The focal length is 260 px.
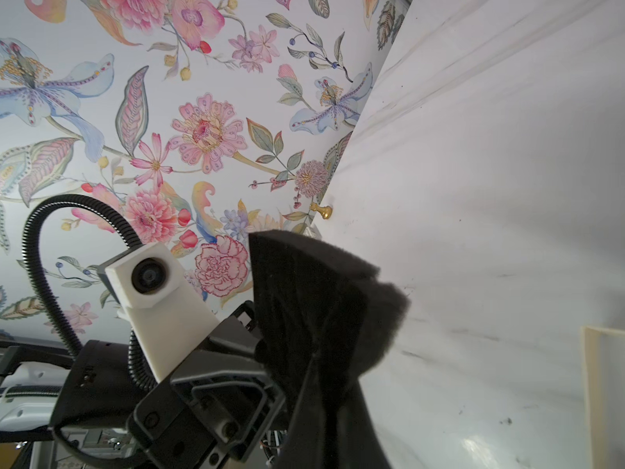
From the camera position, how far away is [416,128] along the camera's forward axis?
396 millimetres

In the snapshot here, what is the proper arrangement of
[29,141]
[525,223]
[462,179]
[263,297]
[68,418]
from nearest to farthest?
[263,297] → [68,418] → [525,223] → [462,179] → [29,141]

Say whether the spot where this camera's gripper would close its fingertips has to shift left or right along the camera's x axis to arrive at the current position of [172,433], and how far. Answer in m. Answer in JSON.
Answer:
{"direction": "left", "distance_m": 0.080}

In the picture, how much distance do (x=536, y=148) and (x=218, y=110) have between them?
550mm

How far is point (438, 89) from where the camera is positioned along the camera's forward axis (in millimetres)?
374

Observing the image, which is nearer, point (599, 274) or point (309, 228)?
point (599, 274)

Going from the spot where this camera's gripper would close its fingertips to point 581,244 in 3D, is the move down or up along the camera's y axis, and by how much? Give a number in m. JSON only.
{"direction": "up", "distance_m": 0.040}

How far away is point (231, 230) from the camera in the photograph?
65.4 centimetres

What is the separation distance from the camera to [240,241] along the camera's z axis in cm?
67.0

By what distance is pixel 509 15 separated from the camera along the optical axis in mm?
300

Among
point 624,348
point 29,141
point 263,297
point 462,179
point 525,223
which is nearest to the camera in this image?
point 263,297

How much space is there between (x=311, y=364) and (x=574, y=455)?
0.685 ft

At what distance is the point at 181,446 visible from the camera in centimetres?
14.8

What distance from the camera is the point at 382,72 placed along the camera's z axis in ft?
1.810

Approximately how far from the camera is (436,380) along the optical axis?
0.257m

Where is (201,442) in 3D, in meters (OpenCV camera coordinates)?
(-0.060, 0.105, 0.149)

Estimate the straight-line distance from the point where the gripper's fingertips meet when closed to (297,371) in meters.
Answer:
0.012

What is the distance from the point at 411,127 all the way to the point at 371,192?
0.116 metres

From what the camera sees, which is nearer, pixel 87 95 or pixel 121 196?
pixel 87 95

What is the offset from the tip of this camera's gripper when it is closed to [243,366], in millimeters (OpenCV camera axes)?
(-39, 14, 38)

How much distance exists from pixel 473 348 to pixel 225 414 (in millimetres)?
211

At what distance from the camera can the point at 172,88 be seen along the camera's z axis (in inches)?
20.63

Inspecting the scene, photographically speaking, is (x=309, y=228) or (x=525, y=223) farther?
(x=309, y=228)

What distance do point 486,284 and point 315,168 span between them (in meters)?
0.491

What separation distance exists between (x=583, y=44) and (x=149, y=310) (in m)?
0.404

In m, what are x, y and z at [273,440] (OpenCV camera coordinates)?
(-0.028, 0.140, 0.198)

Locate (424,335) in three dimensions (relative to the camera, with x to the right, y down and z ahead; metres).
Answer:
(0.122, 0.102, 0.283)
